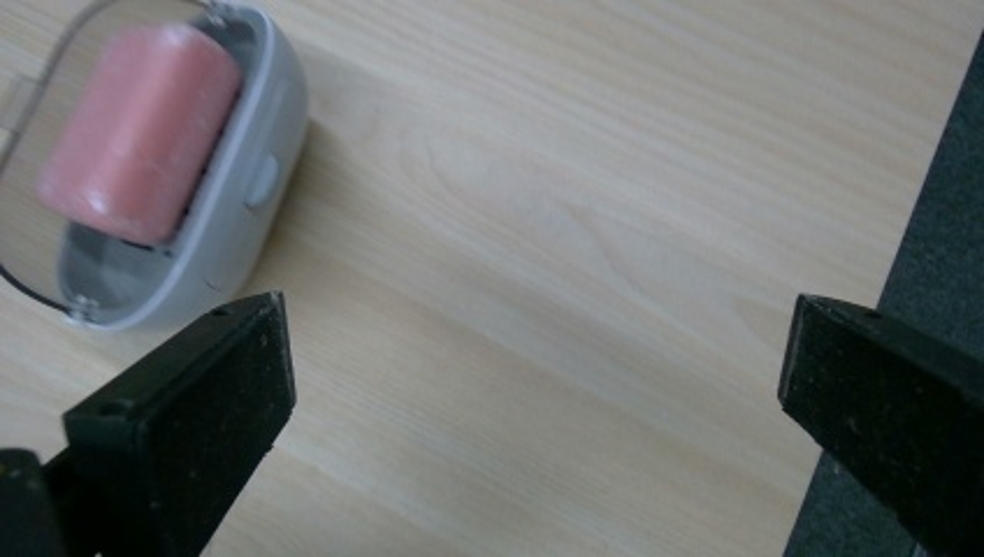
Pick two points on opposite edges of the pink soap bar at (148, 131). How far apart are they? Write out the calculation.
True size ≈ 4.6 cm
Opposite edges: (81, 98), (206, 160)
Apparent size = sqrt((206 - 81)^2 + (160 - 98)^2) = 140 px
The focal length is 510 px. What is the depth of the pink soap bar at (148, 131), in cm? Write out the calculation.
Distance from the camera = focal length * true size / apparent size = 510 * 4.6 / 140 = 16.8 cm
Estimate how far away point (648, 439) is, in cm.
21.2
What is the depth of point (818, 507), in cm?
79.3
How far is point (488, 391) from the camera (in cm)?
21.5
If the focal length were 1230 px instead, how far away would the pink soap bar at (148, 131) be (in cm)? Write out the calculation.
Distance from the camera = focal length * true size / apparent size = 1230 * 4.6 / 140 = 40.4 cm
